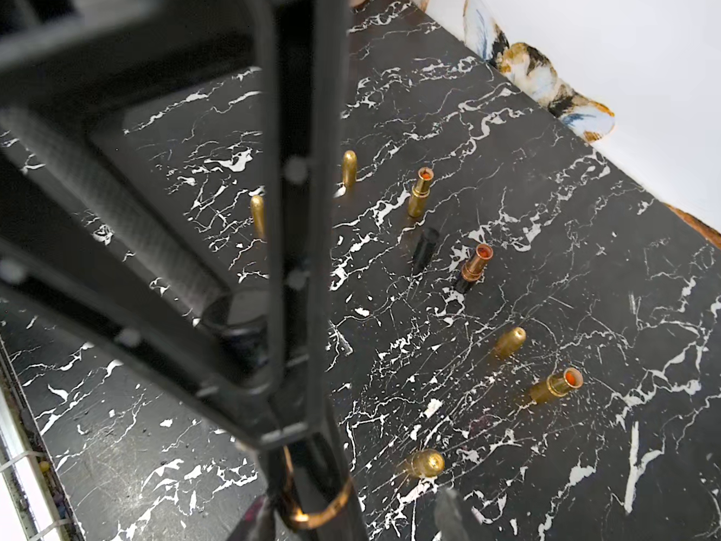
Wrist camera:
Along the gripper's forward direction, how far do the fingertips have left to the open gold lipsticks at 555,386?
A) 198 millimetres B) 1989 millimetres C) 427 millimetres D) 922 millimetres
A
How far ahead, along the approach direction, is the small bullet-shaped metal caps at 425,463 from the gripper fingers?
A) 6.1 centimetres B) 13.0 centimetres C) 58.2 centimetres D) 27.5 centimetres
B
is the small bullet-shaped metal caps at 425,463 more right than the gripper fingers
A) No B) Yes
B
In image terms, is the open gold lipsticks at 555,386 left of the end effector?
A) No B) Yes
A
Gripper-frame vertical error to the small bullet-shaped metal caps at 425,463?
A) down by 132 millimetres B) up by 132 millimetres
A
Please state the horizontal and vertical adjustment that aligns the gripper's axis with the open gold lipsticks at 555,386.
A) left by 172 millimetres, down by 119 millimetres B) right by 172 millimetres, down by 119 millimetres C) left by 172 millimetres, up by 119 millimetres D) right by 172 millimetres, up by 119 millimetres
B
